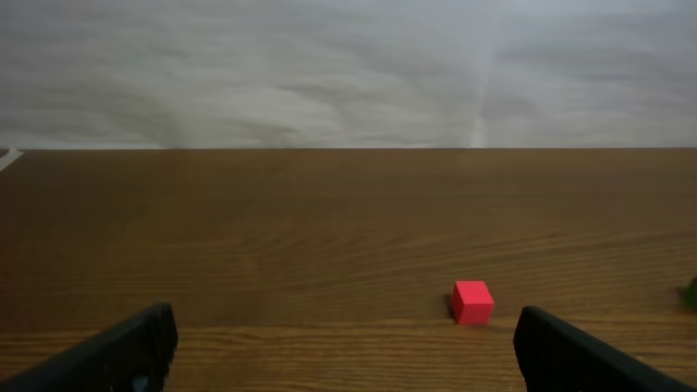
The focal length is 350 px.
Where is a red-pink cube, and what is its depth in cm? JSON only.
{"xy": [473, 301], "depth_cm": 30.1}
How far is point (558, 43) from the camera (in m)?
0.56
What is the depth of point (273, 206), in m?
0.47
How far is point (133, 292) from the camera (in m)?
0.34
